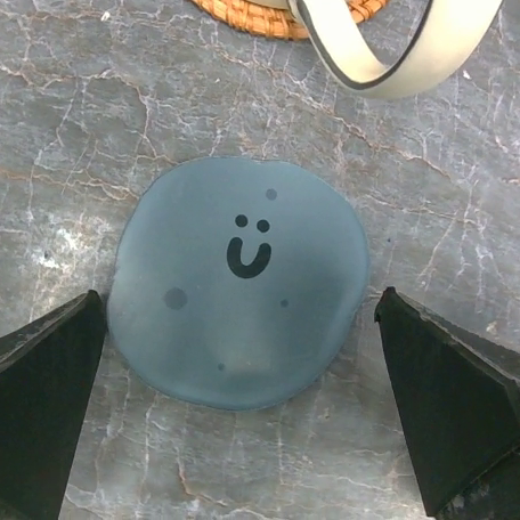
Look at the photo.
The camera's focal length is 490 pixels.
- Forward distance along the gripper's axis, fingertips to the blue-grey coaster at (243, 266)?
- 18 millimetres
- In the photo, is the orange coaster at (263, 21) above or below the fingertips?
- Above
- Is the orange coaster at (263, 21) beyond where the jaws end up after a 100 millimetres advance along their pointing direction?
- No
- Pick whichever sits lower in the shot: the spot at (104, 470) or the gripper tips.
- The spot at (104, 470)
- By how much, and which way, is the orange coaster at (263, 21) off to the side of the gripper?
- 8 millimetres to the right
